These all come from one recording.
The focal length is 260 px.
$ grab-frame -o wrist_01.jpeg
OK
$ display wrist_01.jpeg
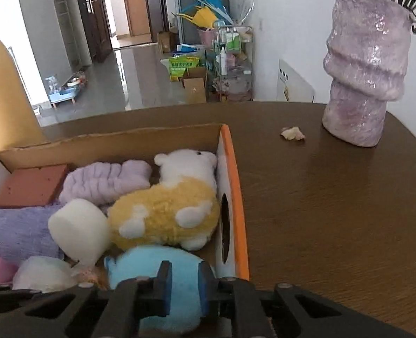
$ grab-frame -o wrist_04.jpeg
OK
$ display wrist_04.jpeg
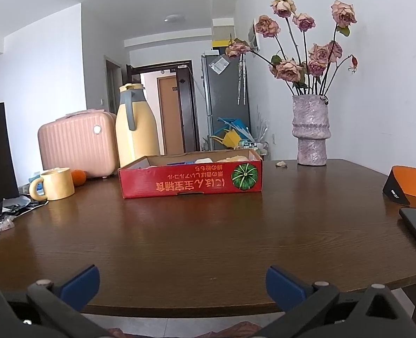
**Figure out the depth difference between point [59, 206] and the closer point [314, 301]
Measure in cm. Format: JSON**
{"estimate_cm": 49.6}

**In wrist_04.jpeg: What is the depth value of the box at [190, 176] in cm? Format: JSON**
{"estimate_cm": 57.2}

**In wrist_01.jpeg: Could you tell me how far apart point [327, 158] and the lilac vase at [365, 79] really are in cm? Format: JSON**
{"estimate_cm": 13.2}

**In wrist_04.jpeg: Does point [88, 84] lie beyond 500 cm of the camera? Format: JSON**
{"estimate": false}

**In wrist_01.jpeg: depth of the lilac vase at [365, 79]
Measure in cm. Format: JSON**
{"estimate_cm": 30.0}

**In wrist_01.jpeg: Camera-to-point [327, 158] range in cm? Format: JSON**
{"estimate_cm": 34.7}

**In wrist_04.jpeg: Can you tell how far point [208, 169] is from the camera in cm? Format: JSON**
{"estimate_cm": 56.6}

